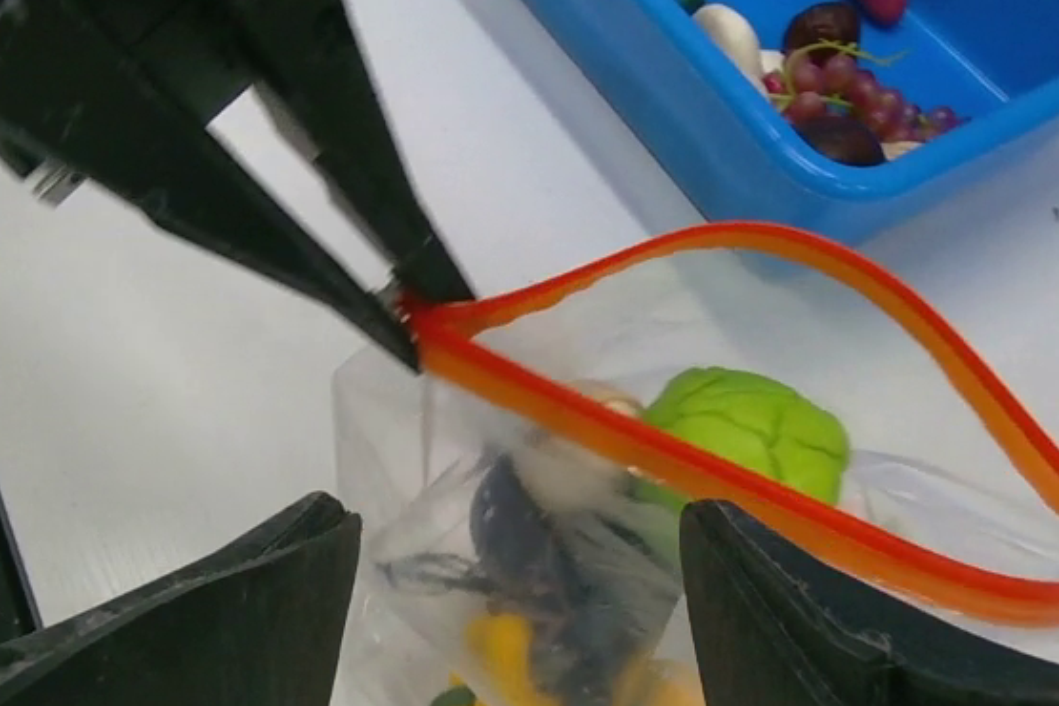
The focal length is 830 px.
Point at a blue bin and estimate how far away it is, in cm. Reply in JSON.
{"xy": [1033, 29], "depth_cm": 52.6}
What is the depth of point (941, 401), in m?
0.457
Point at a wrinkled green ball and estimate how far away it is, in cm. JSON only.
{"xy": [724, 409], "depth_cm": 24.2}
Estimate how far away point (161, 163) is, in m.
0.133
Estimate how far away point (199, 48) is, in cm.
15.1
